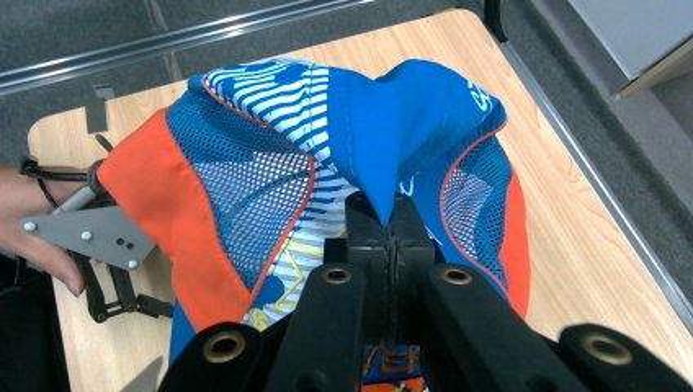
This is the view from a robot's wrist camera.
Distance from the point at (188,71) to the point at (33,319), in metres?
0.97
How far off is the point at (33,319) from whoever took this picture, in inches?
16
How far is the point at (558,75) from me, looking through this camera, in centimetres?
130
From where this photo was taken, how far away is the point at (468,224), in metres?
0.13
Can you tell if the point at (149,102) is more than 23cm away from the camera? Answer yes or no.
yes
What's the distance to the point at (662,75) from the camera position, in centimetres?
124
